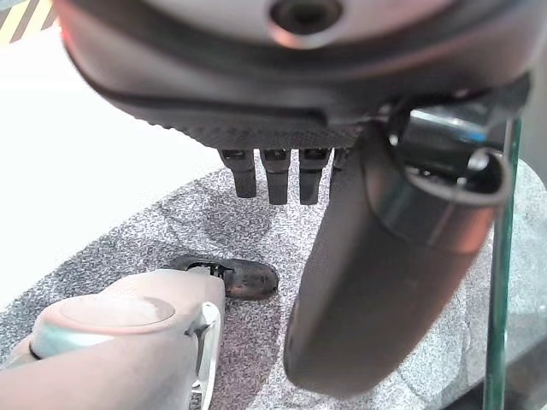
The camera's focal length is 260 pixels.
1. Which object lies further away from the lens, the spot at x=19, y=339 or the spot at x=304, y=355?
The spot at x=19, y=339
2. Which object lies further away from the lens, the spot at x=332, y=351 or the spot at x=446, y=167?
The spot at x=332, y=351
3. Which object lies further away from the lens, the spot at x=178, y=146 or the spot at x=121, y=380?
The spot at x=178, y=146
